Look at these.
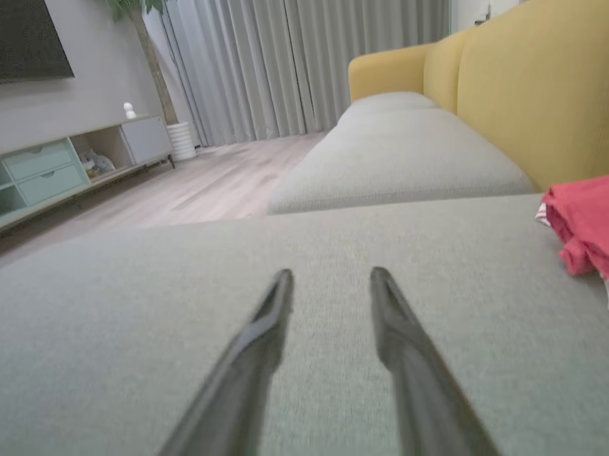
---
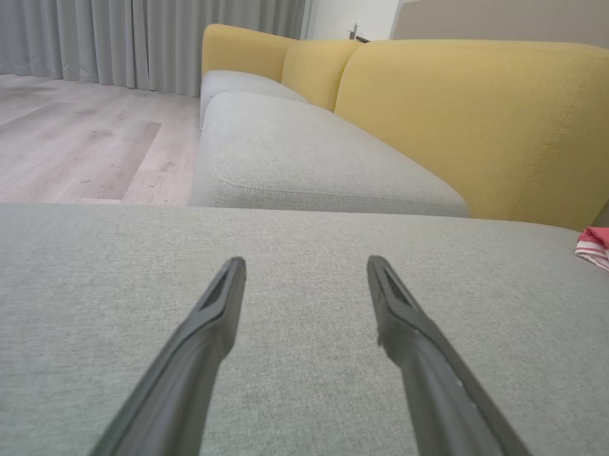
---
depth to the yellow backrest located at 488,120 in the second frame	0.69 m
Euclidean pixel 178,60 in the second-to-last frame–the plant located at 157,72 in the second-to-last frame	0.70 m
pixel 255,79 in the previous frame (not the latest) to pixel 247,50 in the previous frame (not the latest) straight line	0.29 m
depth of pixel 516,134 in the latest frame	0.63 m
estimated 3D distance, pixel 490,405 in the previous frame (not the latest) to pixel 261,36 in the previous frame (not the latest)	3.94 m
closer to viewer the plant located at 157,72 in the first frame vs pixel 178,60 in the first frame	The plant located at 157,72 in the first frame
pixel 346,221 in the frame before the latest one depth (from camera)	0.40 m
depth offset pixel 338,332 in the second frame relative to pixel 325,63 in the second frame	-1.45 m
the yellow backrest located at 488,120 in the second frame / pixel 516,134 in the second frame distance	0.08 m
